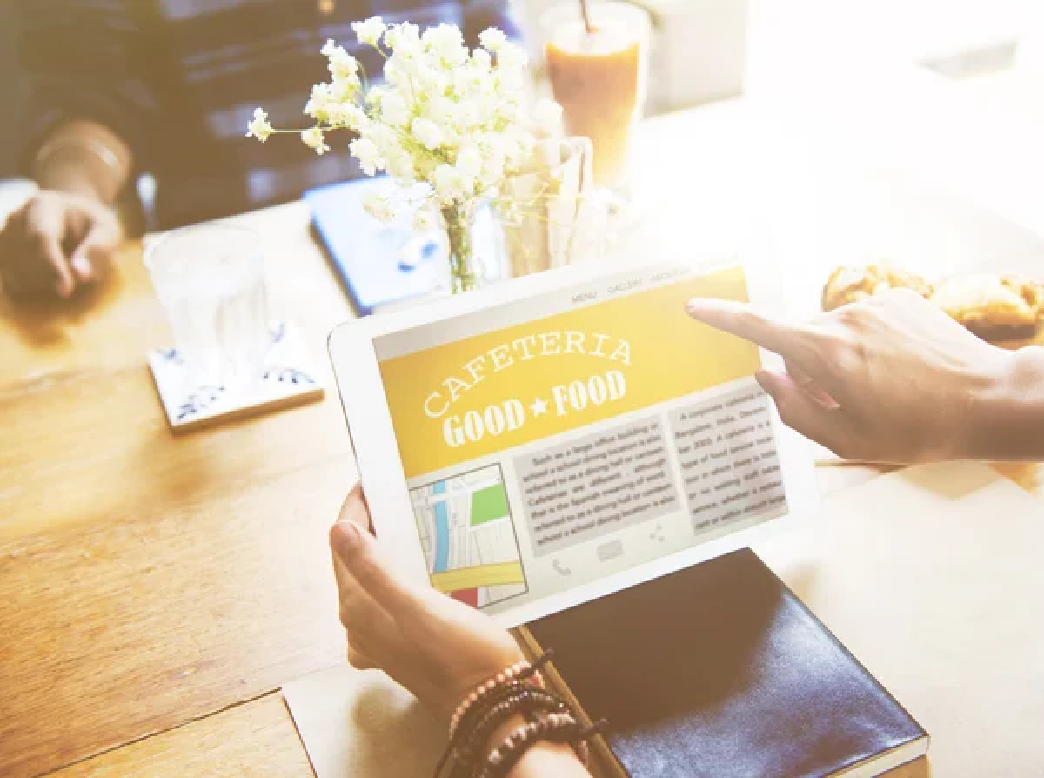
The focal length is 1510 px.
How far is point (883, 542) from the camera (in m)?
0.791
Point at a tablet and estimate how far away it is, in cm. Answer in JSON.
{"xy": [566, 434], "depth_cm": 75.2}
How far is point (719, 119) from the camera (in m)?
1.236
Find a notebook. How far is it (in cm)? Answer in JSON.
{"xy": [385, 246], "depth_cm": 104.8}
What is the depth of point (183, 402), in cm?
91.8
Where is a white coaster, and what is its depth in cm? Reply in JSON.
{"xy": [237, 402], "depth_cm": 91.5}
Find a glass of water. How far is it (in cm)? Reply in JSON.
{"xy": [214, 300], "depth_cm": 89.0}
